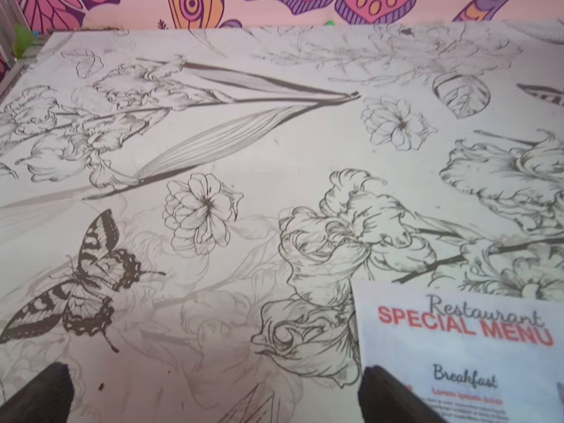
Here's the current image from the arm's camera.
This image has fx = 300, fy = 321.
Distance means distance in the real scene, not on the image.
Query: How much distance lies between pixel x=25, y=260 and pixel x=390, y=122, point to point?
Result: About 0.282m, straight-line.
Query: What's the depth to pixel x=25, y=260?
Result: It's 0.152m away.
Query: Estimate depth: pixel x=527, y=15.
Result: Looks like 0.432m.
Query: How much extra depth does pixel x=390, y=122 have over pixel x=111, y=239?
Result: Around 0.098m, I think.
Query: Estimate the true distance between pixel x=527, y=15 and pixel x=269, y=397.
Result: My estimate is 0.511m.
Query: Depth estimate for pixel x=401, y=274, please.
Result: I'd say 0.186m.
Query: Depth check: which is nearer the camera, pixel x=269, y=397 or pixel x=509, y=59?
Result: Pixel x=269, y=397, by the look of it.
